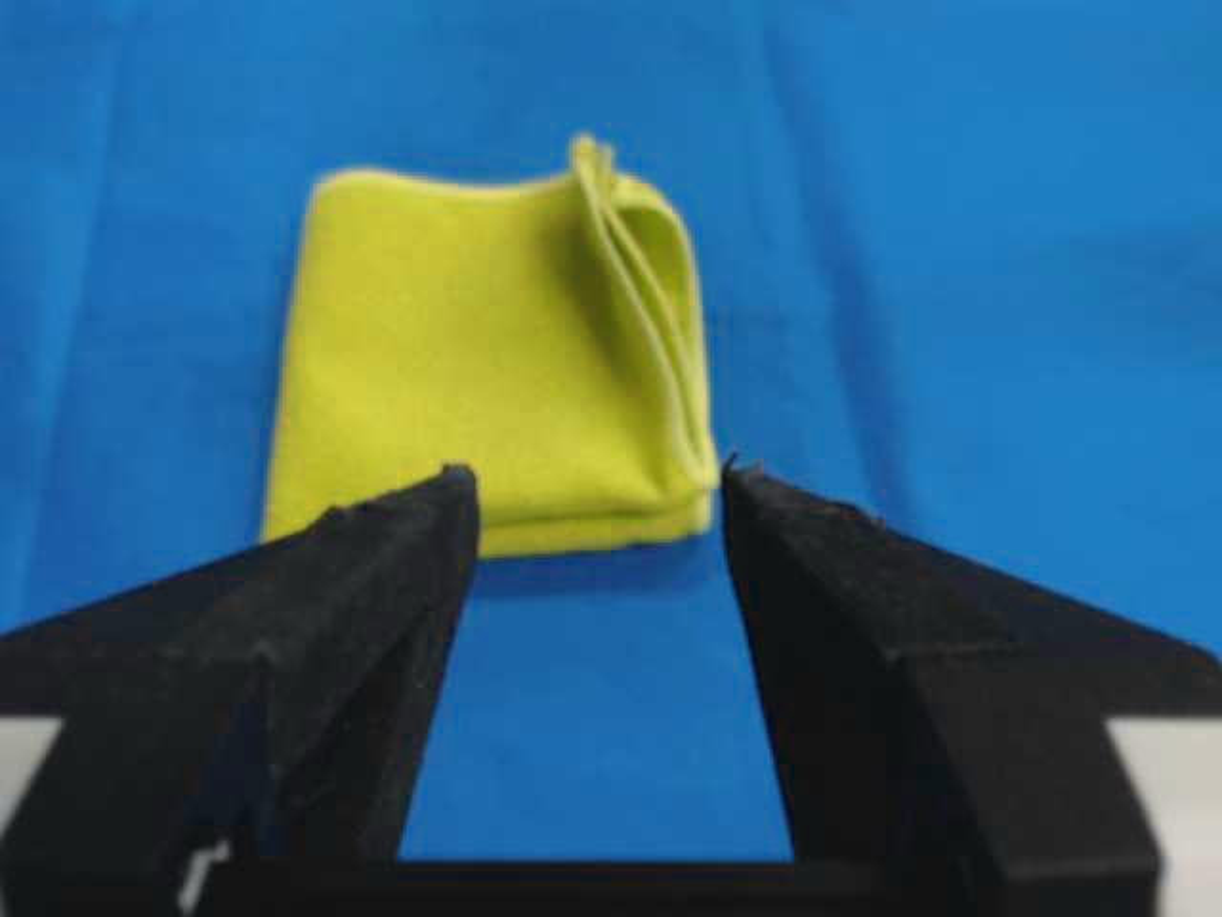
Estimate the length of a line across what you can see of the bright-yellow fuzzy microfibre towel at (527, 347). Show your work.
Real size ≈ 13.2 cm
Opposite edges: (283, 368), (703, 333)
Size in pixels = √((703 − 283)² + (368 − 333)²) = 421 px
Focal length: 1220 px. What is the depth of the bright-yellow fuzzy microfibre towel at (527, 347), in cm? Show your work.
Depth = focal length × real size ÷ size in pixels = 1220 × 13.2 ÷ 421 = 38.3 cm
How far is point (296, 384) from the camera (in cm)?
37.8
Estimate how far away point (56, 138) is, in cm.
48.2
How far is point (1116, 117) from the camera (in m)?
0.43
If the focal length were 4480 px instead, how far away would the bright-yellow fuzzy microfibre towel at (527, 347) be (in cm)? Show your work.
Depth = focal length × real size ÷ size in pixels = 4480 × 13.2 ÷ 421 = 140.5 cm
